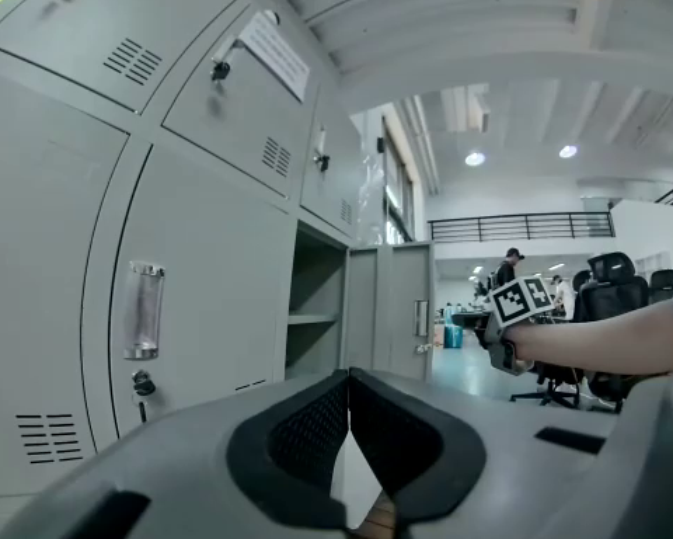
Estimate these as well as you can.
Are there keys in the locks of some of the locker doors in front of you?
Yes, some of the locker doors have keys in their locks.
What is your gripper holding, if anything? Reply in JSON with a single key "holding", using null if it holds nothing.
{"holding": null}
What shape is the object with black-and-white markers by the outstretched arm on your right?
It is shaped like a cube.
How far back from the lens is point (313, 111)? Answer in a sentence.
It's about 481 millimetres away.
